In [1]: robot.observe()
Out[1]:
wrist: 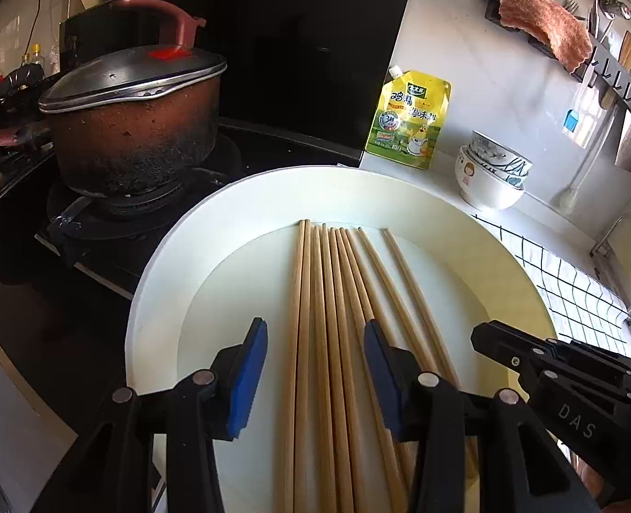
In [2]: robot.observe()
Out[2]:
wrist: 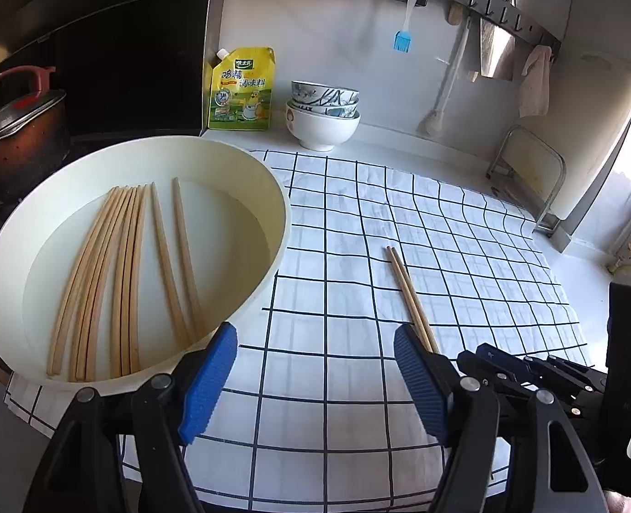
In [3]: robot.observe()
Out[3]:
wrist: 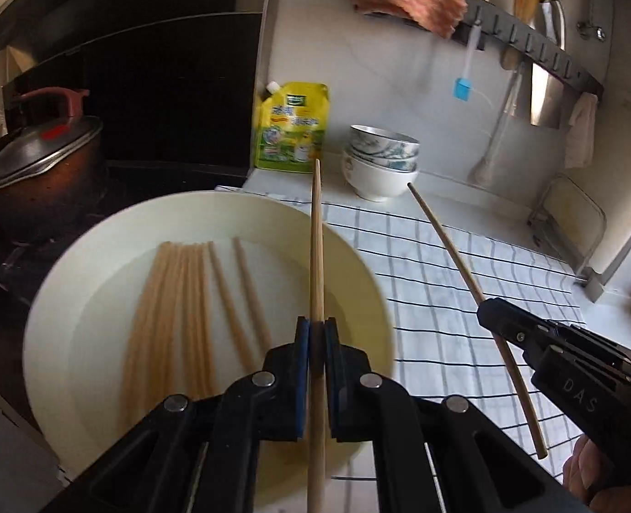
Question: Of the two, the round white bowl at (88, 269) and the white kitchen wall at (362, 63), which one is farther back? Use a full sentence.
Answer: Ranking the round white bowl at (88, 269) and the white kitchen wall at (362, 63) by depth, the farther comes out as the white kitchen wall.

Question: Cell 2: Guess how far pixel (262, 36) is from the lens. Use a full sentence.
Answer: Measured from the camera, pixel (262, 36) is 41.1 centimetres away.

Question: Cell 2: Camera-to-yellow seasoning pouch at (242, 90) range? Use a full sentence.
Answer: In camera coordinates, the yellow seasoning pouch at (242, 90) has a depth of 46.9 centimetres.

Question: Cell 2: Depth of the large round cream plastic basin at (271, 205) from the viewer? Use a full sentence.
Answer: Relative to the camera, the large round cream plastic basin at (271, 205) sits at a depth of 24.5 centimetres.

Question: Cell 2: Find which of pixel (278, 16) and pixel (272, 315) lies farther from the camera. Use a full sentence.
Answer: From the camera's viewpoint, the farther of pixel (278, 16) and pixel (272, 315) is pixel (278, 16).

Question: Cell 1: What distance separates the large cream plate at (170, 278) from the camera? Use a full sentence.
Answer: Along the camera's viewing axis, the large cream plate at (170, 278) is 15.1 centimetres out.

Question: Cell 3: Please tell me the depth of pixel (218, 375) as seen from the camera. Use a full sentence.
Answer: Pixel (218, 375) has a depth from the camera of 19.2 centimetres.

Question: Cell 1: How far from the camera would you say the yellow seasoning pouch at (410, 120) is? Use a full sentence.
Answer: Along the camera's viewing axis, the yellow seasoning pouch at (410, 120) is 43.4 centimetres out.

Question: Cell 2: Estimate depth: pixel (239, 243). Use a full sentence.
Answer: Seen from the camera, pixel (239, 243) lies at a depth of 25.2 centimetres.

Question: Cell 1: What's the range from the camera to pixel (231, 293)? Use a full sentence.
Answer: The range from the camera to pixel (231, 293) is 19.6 centimetres.

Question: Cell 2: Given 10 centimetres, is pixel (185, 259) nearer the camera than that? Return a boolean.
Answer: False

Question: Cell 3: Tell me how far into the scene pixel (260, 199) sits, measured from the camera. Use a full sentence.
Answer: The estimated depth of pixel (260, 199) from the camera is 28.0 centimetres.

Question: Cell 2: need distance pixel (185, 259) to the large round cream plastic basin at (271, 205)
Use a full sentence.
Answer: Taking depth into account, pixel (185, 259) and the large round cream plastic basin at (271, 205) are 9.0 centimetres apart.

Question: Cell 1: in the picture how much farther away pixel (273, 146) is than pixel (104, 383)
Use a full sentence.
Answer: Taking pixel (104, 383) as the reference, pixel (273, 146) is farther away by 28.1 centimetres.

